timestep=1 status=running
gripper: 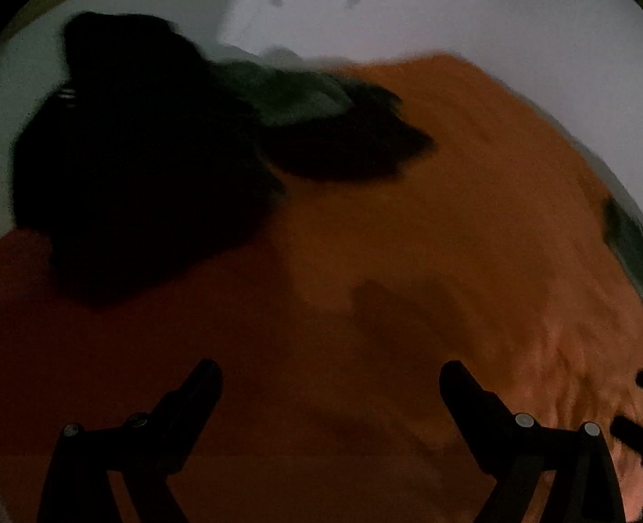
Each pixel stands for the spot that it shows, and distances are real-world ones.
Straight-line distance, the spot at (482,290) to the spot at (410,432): 8.3 inches.
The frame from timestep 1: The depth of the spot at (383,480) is 8.3 inches.
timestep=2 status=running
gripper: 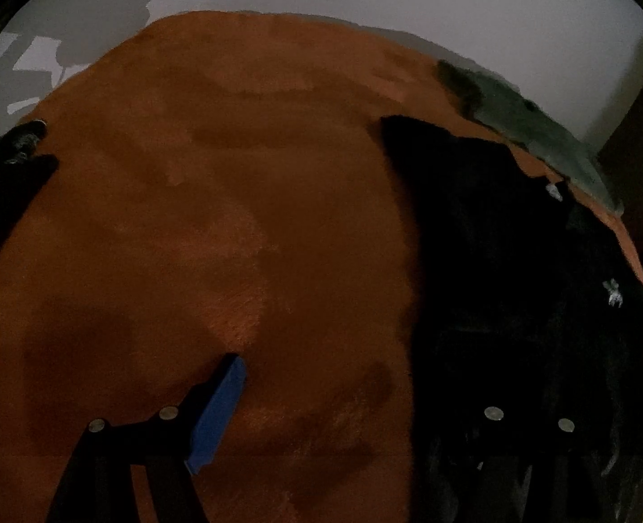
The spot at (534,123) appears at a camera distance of 16.6 inches.
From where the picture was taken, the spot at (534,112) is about 18.8 inches away.
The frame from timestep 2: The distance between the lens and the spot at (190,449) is 2.3 inches.
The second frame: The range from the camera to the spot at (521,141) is 13.7 inches.
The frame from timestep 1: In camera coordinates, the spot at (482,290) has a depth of 13.0 inches.
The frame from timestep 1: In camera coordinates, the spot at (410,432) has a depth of 9.4 inches.
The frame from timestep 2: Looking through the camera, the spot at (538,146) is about 14.1 inches away.
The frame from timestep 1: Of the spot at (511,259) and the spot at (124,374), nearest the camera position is the spot at (124,374).
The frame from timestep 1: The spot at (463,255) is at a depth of 14.1 inches.
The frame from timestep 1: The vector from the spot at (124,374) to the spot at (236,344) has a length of 5.6 inches.
